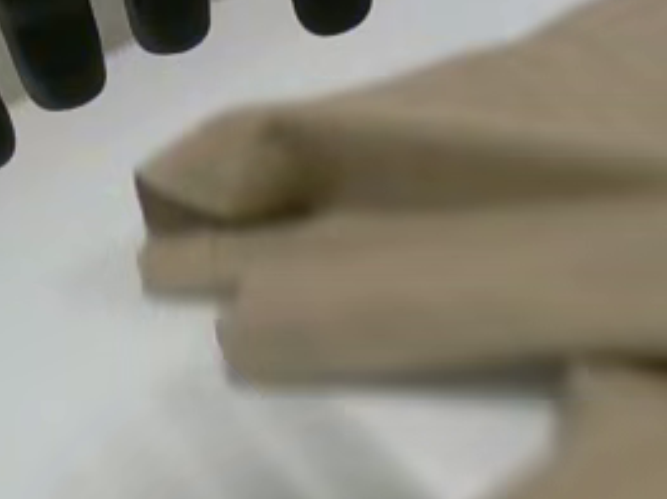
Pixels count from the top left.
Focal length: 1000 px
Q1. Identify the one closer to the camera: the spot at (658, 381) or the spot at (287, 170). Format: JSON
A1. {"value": "spot at (658, 381)"}

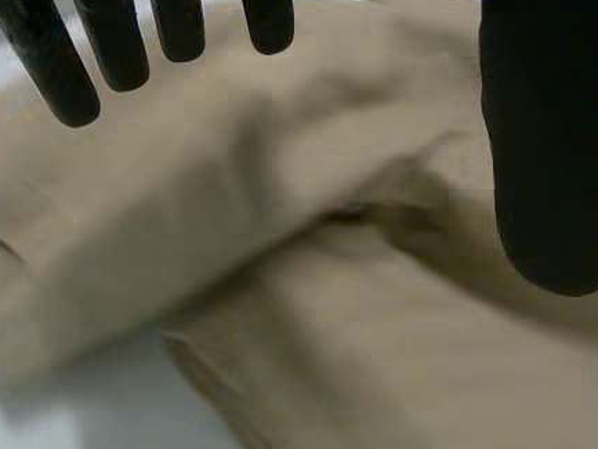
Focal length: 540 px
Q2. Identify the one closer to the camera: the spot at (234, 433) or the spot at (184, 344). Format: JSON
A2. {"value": "spot at (234, 433)"}

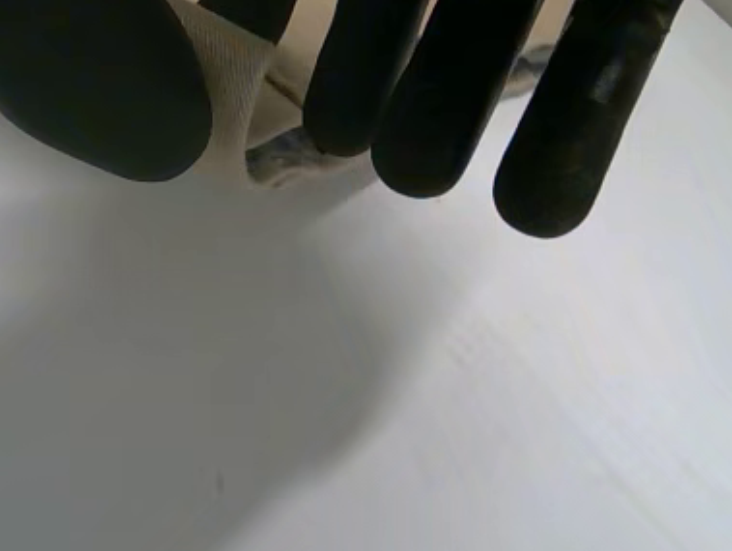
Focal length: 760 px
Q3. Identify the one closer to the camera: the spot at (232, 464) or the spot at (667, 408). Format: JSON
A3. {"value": "spot at (232, 464)"}

